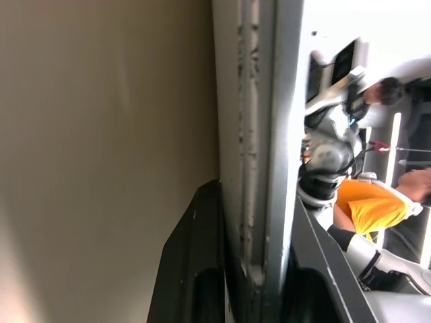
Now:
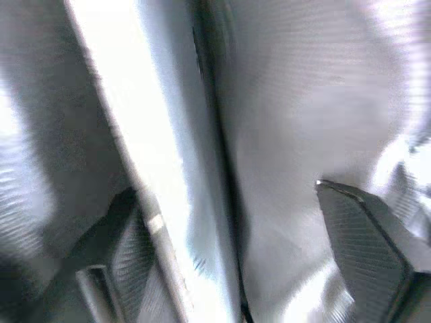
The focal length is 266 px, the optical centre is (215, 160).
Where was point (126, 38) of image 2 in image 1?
out of view
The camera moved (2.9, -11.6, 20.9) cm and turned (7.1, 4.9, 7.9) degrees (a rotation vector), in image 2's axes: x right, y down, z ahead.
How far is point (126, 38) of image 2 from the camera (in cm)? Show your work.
Same point in image 1: out of view, so can't triangulate
Depth by eye ≈ 6.3 cm
